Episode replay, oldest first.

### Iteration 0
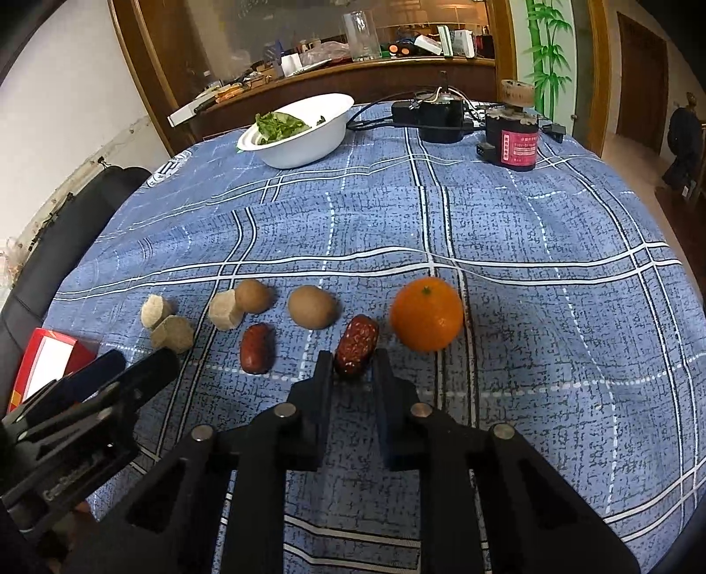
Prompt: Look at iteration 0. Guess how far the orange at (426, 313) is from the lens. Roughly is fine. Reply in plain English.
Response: The distance from the camera to the orange at (426, 313) is 10 cm.


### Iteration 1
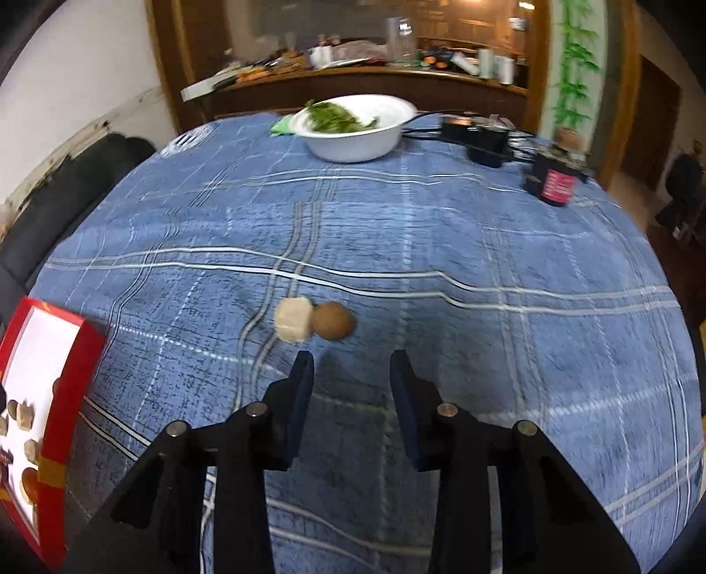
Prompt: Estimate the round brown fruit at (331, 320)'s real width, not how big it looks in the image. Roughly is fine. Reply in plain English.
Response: For the round brown fruit at (331, 320), the width is 2 cm.

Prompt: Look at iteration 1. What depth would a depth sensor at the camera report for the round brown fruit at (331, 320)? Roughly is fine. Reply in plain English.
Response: Seen from the camera, the round brown fruit at (331, 320) lies at a depth of 13 cm.

